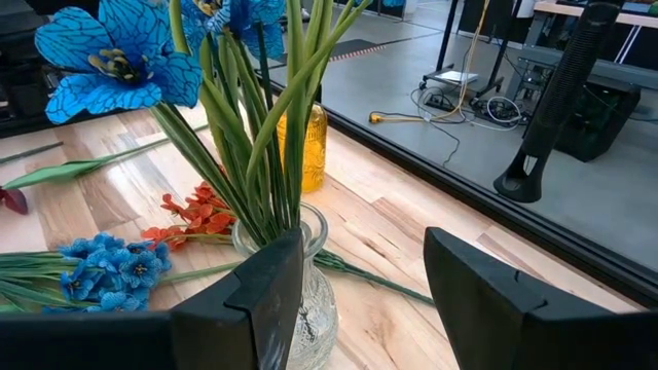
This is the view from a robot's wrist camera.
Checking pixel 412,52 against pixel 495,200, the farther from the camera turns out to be pixel 412,52.
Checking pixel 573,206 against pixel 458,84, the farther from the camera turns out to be pixel 458,84.
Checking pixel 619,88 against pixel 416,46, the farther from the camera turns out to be pixel 416,46.
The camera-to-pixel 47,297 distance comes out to 27 cm.
